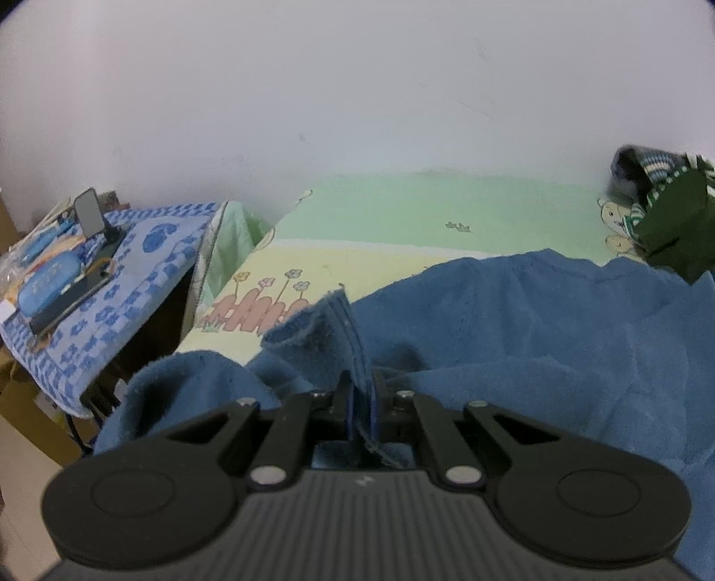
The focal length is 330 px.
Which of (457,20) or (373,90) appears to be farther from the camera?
(373,90)

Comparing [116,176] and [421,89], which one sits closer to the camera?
[421,89]

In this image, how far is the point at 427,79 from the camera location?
1.397ft

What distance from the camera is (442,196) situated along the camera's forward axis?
0.463 meters

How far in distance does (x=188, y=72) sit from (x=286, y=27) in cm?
21.7

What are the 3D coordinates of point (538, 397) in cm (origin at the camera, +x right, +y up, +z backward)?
(11.2, -6.7, -19.1)

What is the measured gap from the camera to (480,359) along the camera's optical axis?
0.737 ft

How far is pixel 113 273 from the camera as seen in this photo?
405 mm

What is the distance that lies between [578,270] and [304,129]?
473 mm

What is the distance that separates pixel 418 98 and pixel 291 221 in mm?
278

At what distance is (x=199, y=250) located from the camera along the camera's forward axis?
45.2 cm

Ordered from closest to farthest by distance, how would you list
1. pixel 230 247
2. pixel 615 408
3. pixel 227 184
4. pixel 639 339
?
pixel 615 408, pixel 639 339, pixel 230 247, pixel 227 184

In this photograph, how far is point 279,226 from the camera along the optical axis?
428 mm

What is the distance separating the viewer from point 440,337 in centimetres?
24.7

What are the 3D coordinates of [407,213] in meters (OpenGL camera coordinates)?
(0.052, 0.110, -0.430)

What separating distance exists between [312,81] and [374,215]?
0.266 meters

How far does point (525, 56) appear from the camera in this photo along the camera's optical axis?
1.188 ft

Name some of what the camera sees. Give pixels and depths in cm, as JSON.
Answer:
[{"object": "blue garment", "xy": [513, 322], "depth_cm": 25.2}]
